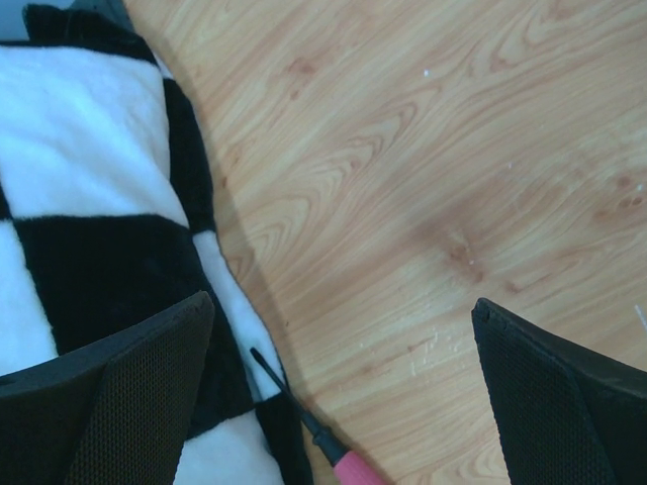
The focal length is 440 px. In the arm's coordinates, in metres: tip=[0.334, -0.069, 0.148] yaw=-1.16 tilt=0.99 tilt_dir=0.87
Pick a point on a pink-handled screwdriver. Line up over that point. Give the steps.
Pink-handled screwdriver: pixel (348, 464)
Spot straight below the gripper: (467, 275)
Gap right in the picture ≈ -0.073 m
Gap up in the picture ≈ -0.133 m
Picture right, in the arm's axes = (cos(yaw), sin(yaw)) = (cos(-1.16), sin(-1.16)) = (0.399, -0.917)
Picture up, in the arm's axes = (-sin(yaw), cos(yaw)) = (0.917, 0.399)
Move = gap right * picture right + gap up * picture up = -0.073 * (0.399, -0.917) + (-0.133) * (0.917, 0.399) = (-0.151, 0.014) m
Target = tip + move = (0.334, -0.069) + (-0.151, 0.014) = (0.183, -0.055) m
Distance to move = sqrt((-0.151)^2 + 0.014^2) = 0.152 m
Lined up before moving (within 0.02 m)? 0.152 >= 0.02, so no
